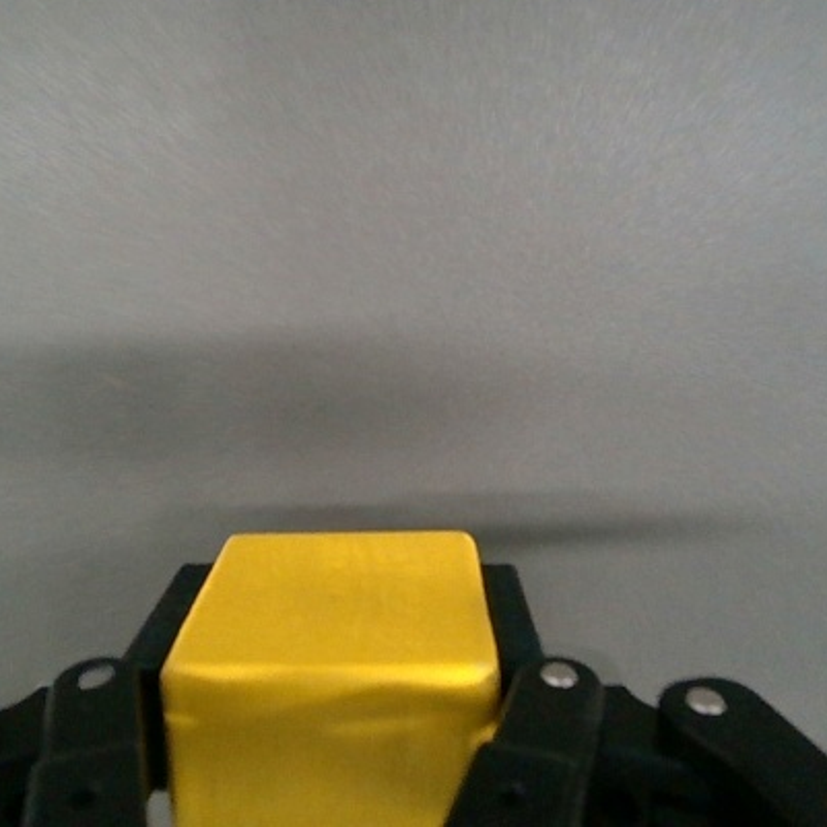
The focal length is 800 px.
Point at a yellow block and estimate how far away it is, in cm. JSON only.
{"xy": [333, 681], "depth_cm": 11.3}
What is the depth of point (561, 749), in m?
0.10
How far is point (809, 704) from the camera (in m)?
0.21
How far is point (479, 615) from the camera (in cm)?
12.9
